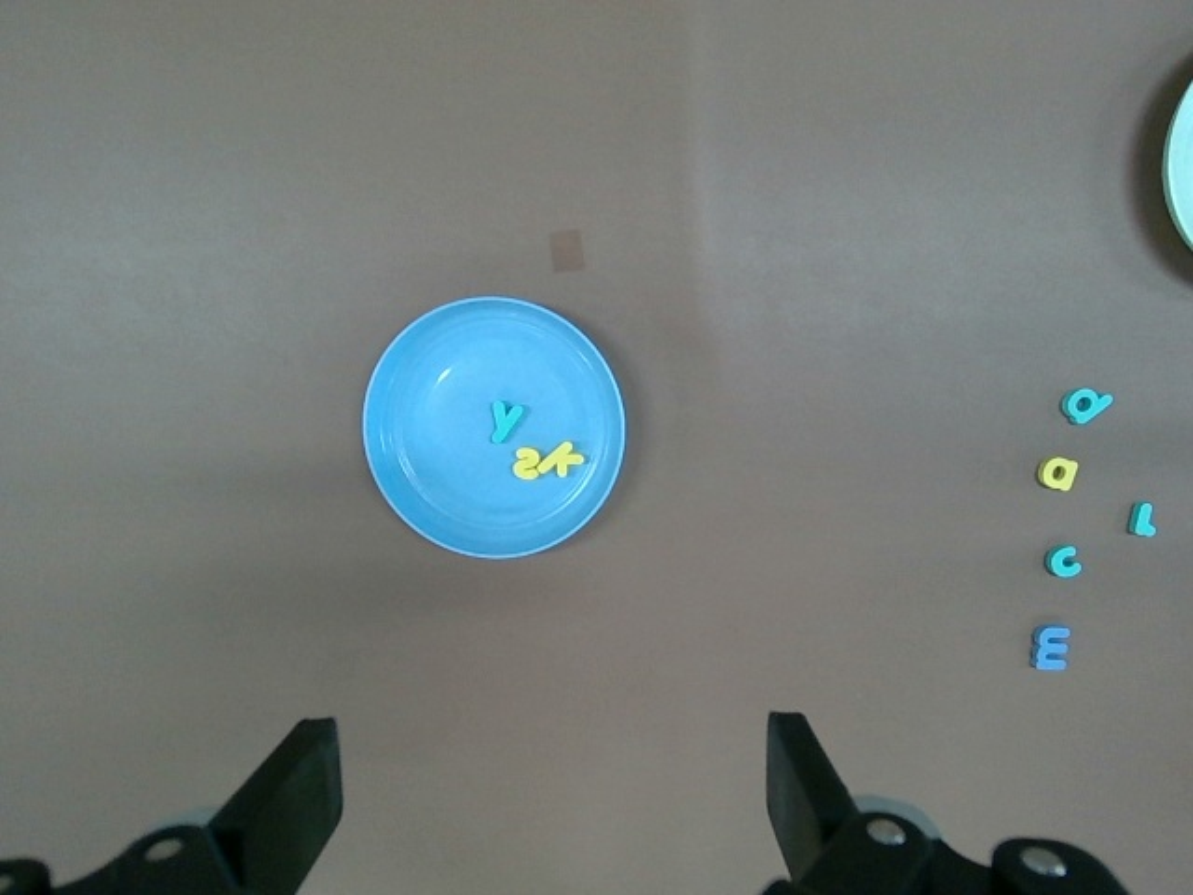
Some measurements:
In reality, the blue plate near 470,355 is 195 millimetres wide.
The camera is separated from the blue plate near 470,355 by 554 millimetres.
